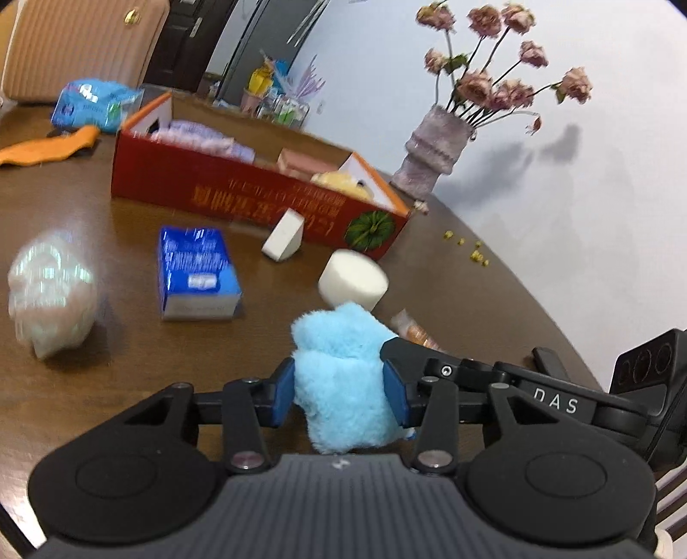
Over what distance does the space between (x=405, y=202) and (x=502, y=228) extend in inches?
11.71

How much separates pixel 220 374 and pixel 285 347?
0.056 meters

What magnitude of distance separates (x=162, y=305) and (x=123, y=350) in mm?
44

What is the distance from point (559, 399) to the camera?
4.04 inches

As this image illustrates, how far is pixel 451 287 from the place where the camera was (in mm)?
456

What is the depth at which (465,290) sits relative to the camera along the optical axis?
477 millimetres

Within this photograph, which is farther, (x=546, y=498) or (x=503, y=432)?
(x=503, y=432)

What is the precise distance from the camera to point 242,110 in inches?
96.91

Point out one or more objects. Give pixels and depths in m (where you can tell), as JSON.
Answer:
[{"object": "clear crumpled bag", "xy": [51, 293]}, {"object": "blue tissue pack", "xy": [195, 271], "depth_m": 0.199}, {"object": "fluffy light-blue plush toy", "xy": [335, 331], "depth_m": 0.162}, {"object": "white foam cylinder", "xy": [355, 280], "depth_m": 0.278}, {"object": "white foam wedge", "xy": [284, 237], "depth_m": 0.292}, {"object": "red cardboard box", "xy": [241, 189], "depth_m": 0.288}]

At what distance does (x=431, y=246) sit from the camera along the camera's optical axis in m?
0.553

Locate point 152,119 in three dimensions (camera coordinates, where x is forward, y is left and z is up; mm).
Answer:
(302, 229, 194)

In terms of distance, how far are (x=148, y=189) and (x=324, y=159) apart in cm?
32.4

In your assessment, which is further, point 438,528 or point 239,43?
point 239,43

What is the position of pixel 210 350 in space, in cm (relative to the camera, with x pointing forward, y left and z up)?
(19.1, 8.6, -4.5)

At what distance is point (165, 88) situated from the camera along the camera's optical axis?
333.8 cm

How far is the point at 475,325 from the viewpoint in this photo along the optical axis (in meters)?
0.399

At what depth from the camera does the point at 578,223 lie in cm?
59.5

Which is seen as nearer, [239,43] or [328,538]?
[328,538]
